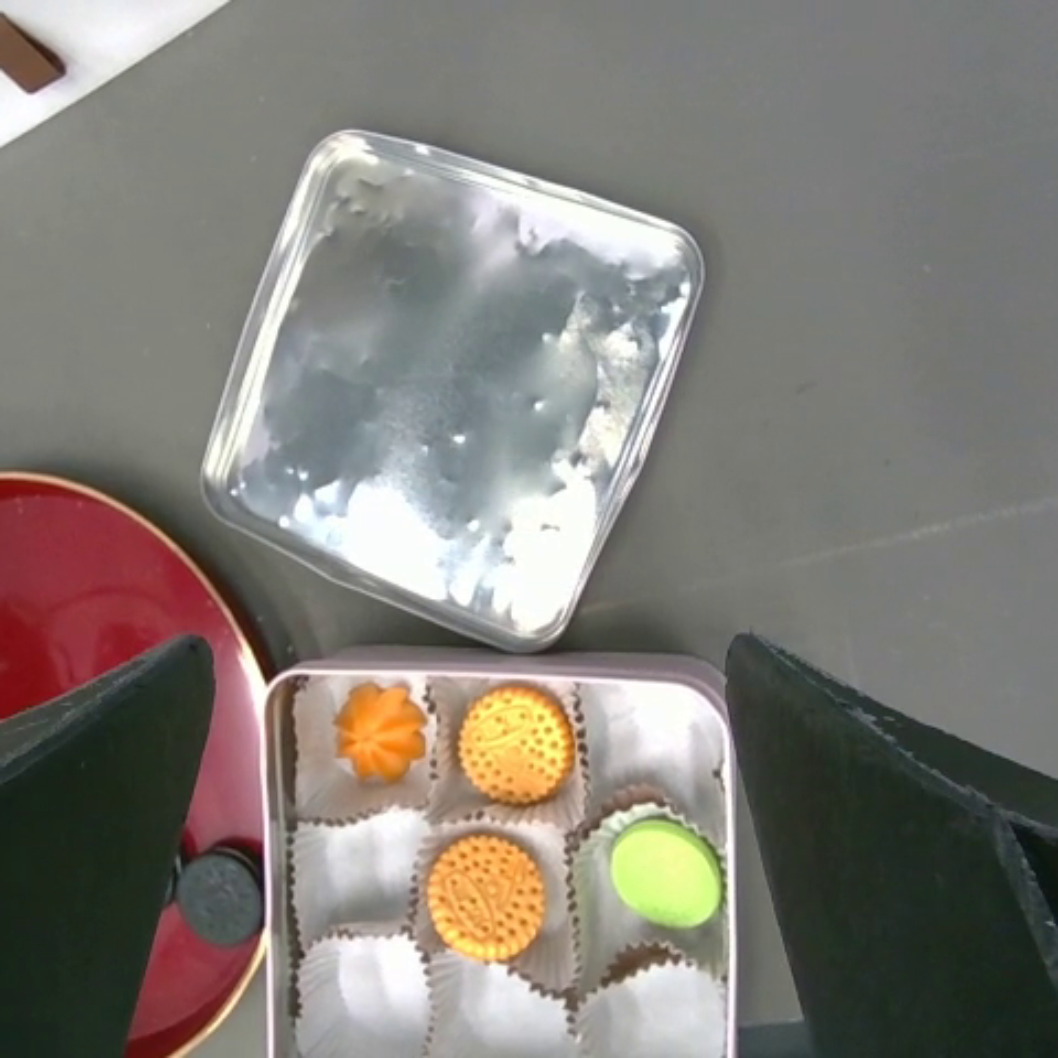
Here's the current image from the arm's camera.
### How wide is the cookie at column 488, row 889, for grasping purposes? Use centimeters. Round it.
5 centimeters wide.

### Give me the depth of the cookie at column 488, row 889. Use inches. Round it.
14 inches.

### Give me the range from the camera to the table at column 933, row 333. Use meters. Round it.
Close to 0.33 meters.

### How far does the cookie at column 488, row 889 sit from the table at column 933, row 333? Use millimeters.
I'd say 277 millimeters.

